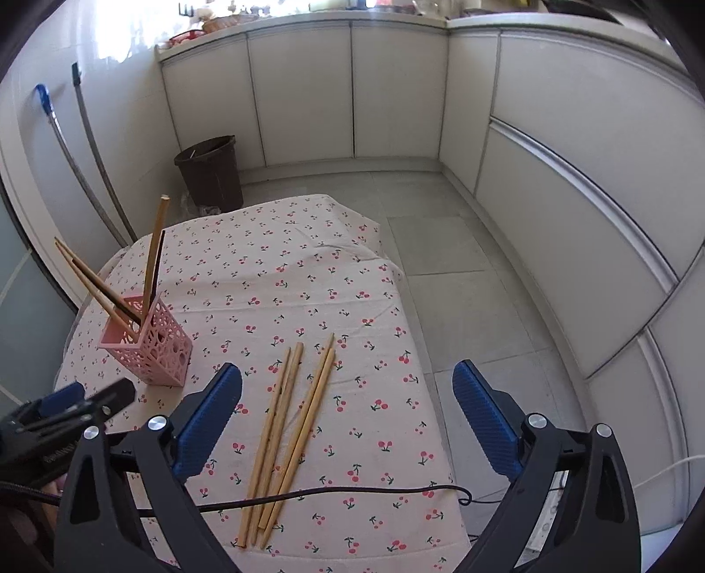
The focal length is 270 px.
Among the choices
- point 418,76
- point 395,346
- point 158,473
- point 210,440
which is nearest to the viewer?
point 158,473

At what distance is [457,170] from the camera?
98.0 centimetres

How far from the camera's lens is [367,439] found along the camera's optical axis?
24.3cm

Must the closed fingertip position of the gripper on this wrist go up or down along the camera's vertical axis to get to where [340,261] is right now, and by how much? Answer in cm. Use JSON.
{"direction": "up", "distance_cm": 8.2}

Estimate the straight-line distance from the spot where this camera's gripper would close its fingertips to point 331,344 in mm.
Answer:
192

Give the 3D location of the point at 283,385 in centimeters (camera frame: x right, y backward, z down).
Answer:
(-7.2, -28.6, 10.5)

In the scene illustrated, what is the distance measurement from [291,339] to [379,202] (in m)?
0.837

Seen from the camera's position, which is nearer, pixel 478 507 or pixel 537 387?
pixel 478 507

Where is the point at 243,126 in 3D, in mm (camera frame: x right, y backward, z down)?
(-446, -945, -703)

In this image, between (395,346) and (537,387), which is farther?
(537,387)

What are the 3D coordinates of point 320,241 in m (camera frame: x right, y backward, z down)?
(-0.044, -0.437, -0.081)

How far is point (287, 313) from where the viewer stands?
1.153 feet

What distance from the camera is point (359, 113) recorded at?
96.6cm

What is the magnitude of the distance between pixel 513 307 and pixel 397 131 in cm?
87.3

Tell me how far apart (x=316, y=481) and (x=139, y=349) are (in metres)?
0.216

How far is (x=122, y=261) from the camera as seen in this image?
46.0 cm

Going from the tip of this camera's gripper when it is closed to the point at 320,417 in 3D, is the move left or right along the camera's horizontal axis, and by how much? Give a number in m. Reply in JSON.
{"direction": "left", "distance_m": 0.030}

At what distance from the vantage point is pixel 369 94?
0.895m

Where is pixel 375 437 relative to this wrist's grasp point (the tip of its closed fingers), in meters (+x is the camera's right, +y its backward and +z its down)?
(0.027, -0.114, 0.109)

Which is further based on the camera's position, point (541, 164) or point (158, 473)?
point (541, 164)

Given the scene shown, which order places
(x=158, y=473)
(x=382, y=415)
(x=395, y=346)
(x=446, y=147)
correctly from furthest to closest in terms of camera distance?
(x=446, y=147) → (x=395, y=346) → (x=382, y=415) → (x=158, y=473)

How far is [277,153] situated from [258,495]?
3.975ft

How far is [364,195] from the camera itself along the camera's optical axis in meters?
1.065

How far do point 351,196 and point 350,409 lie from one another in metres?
0.946

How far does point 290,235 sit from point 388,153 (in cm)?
90.6

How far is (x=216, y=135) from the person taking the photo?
0.946 m

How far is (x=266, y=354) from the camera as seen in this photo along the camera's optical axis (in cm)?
31.1
